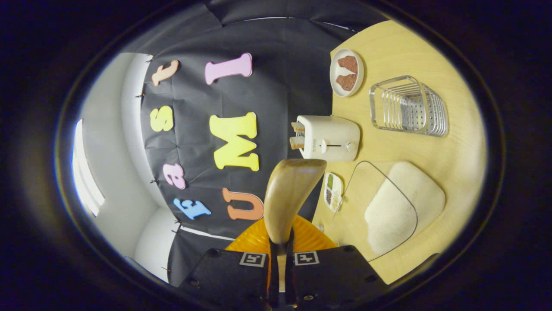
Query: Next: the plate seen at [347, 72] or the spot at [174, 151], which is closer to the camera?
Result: plate seen at [347, 72]
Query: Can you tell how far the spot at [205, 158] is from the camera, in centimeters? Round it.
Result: 83
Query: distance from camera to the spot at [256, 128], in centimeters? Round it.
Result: 71
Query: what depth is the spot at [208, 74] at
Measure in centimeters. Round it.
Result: 59
